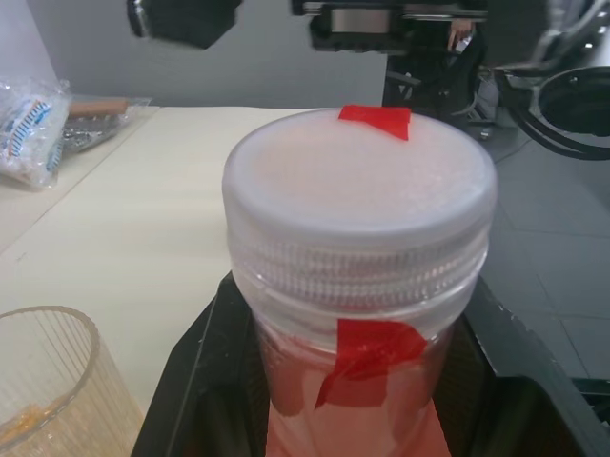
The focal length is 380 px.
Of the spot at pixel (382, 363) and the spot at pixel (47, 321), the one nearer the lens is the spot at pixel (382, 363).
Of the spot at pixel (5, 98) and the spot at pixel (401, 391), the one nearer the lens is the spot at pixel (401, 391).
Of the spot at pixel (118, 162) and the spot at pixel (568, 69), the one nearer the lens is the spot at pixel (568, 69).
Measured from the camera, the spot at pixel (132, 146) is 52 cm away.
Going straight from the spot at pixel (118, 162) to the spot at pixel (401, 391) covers 50 cm.
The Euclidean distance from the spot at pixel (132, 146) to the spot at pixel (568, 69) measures 50 cm.
